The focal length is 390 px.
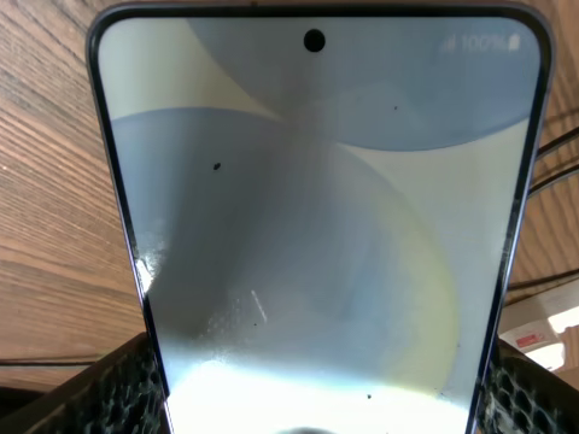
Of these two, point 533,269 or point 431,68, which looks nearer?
point 431,68

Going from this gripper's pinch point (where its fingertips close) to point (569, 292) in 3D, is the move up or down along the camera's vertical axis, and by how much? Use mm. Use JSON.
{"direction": "down", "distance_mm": 35}

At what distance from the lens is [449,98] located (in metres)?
0.063

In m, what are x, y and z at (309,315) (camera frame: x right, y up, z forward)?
(0.004, -0.021, 0.083)

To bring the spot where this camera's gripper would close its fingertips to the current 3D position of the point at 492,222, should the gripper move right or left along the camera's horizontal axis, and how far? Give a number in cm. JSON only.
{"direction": "right", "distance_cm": 3.0}

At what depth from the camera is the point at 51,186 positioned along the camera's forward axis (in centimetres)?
18.8

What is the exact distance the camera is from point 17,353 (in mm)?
315

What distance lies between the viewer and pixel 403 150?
6.7 centimetres

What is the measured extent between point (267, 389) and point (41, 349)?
0.290 m

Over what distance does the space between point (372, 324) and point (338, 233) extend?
0.023m

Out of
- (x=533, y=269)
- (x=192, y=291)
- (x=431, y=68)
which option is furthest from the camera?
(x=533, y=269)

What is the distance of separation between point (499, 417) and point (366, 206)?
5.5cm

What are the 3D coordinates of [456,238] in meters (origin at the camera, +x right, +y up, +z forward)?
(0.032, -0.004, 0.072)

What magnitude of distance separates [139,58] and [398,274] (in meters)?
0.061

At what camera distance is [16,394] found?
1.243 feet

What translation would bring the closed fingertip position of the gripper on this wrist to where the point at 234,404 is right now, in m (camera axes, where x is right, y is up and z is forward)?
(-0.022, -0.011, 0.001)

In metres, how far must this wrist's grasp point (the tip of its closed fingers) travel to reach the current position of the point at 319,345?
0.010

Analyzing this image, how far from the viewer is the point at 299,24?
0.203 ft

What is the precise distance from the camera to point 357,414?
0.303ft

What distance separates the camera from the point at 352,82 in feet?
0.211

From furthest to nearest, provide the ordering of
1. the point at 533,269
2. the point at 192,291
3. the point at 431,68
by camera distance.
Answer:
the point at 533,269
the point at 192,291
the point at 431,68

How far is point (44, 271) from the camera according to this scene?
237mm

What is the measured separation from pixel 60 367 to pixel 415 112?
379 mm

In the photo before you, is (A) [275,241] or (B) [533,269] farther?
(B) [533,269]

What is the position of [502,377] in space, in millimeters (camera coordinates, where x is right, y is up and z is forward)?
(45, -34, 78)

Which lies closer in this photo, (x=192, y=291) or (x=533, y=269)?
(x=192, y=291)
